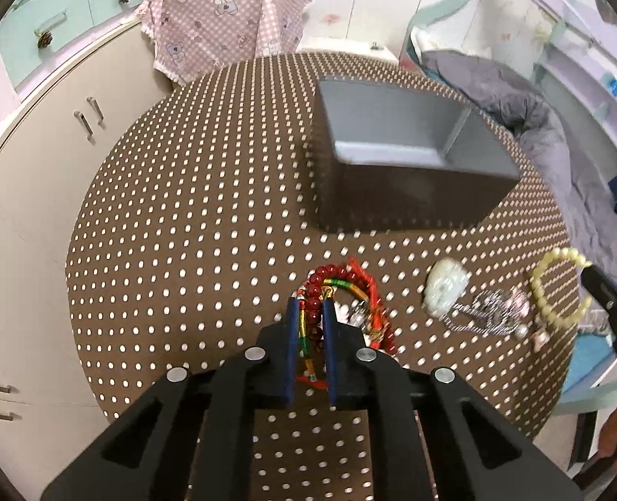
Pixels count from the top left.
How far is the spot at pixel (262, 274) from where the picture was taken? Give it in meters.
About 0.171 m
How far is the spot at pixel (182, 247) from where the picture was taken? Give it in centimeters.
About 17.7 cm
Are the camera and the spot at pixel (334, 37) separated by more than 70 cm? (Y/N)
Y
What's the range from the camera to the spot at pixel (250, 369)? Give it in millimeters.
About 67 mm
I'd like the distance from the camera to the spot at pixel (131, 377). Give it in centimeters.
About 13.0 cm
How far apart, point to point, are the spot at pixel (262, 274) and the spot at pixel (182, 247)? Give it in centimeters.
About 6.8 cm
